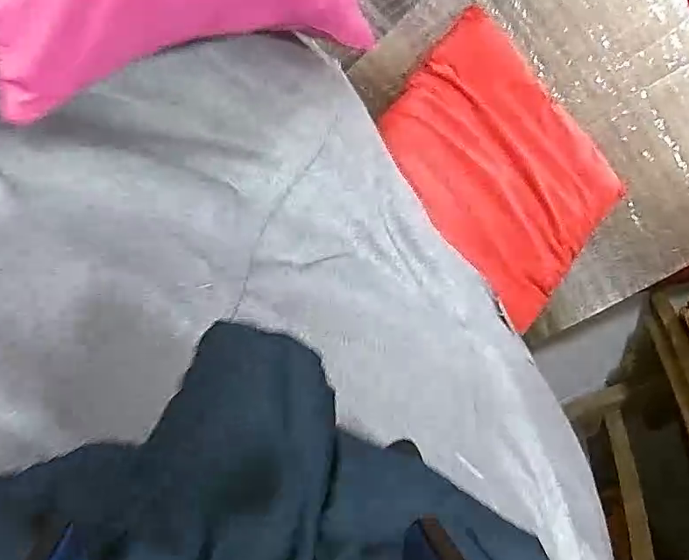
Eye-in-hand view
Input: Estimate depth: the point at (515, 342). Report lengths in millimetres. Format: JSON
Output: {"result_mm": 680}
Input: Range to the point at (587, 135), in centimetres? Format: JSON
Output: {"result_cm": 83.7}
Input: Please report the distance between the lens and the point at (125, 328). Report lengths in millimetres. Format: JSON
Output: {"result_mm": 231}
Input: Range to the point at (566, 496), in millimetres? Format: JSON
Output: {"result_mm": 579}
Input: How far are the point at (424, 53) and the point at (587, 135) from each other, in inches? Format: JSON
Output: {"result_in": 11.9}
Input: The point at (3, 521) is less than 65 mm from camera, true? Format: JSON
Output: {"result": false}
